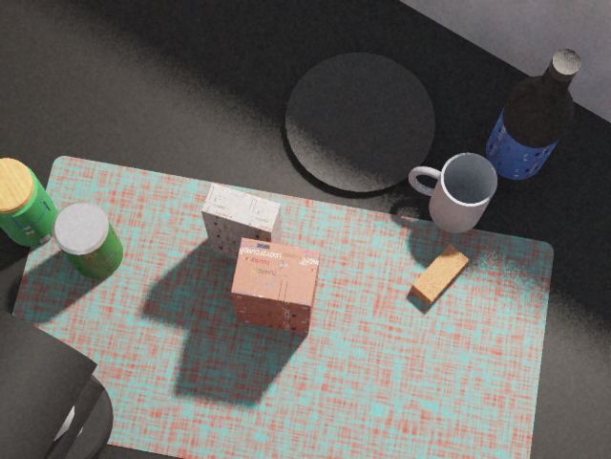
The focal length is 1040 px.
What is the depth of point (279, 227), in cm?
124.3
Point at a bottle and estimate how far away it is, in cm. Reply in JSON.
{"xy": [533, 122], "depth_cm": 118.3}
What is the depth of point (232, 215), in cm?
117.7
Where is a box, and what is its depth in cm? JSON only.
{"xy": [275, 285], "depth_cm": 116.5}
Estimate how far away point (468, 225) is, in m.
1.325
